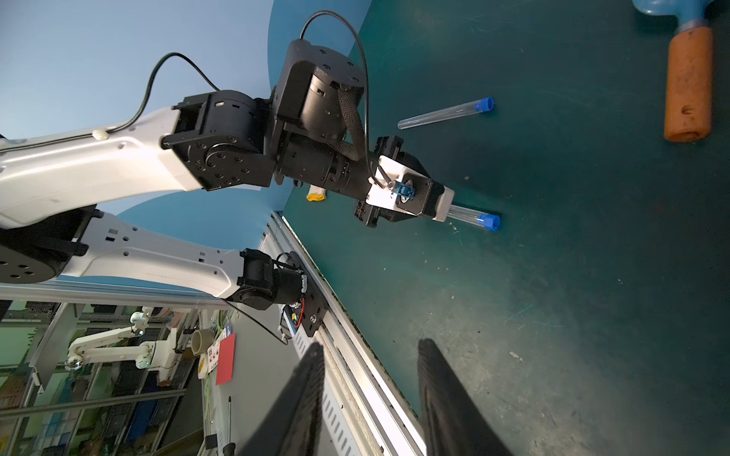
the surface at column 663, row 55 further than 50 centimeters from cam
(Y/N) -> N
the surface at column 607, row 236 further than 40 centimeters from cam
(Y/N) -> N
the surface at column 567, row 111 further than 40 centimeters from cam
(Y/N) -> N
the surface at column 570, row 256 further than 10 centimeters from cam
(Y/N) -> Y
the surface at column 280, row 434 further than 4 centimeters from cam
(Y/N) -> Y
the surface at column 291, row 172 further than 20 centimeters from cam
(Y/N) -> Y
